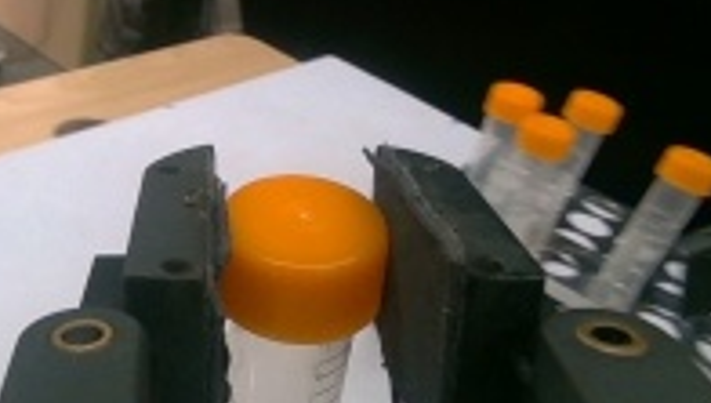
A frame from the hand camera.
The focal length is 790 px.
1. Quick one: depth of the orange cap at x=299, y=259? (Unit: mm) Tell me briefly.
83 mm.
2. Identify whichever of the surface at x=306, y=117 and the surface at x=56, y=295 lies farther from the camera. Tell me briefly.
The surface at x=306, y=117 lies farther out.
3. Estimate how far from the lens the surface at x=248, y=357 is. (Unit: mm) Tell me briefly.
Looks like 91 mm.
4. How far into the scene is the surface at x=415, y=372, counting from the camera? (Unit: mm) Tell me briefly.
86 mm from the camera.
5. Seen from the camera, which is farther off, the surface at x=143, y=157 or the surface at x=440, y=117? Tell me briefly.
That's the surface at x=440, y=117.
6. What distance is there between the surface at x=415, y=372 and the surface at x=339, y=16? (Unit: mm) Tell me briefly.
Looks like 1401 mm.
